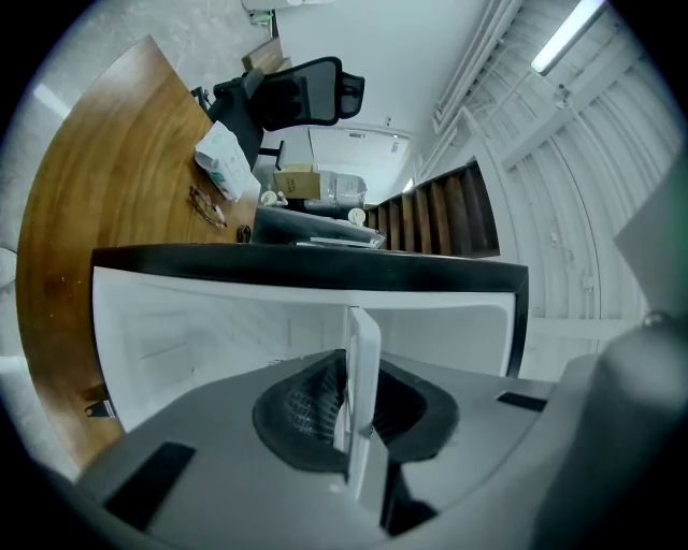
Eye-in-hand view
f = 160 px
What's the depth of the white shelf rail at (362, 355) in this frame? The white shelf rail at (362, 355) sits about 0.2 ft away.
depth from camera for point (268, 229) Estimated at 4.7 ft.
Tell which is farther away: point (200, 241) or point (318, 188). I think point (318, 188).
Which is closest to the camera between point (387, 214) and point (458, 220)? Point (458, 220) is nearer the lens.
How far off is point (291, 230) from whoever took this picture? Estimated at 4.4 ft.
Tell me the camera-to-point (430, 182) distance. Maybe 6.9 ft.
